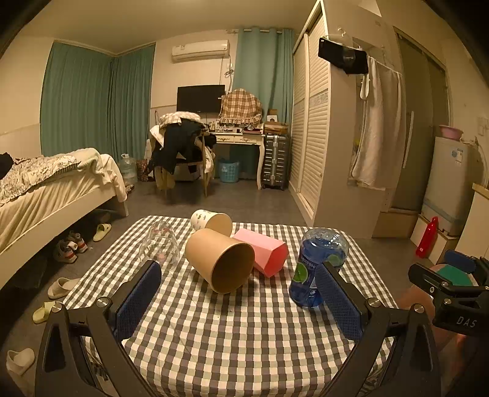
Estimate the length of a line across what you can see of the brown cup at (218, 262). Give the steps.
Actual size ≈ 11.5 cm
Opposite edges: (185, 249), (249, 274)
Apparent size = √((249 − 185)² + (274 − 249)²) = 69 px
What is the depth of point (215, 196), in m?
2.180
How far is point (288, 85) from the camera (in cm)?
222.7
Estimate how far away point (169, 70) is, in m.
2.297
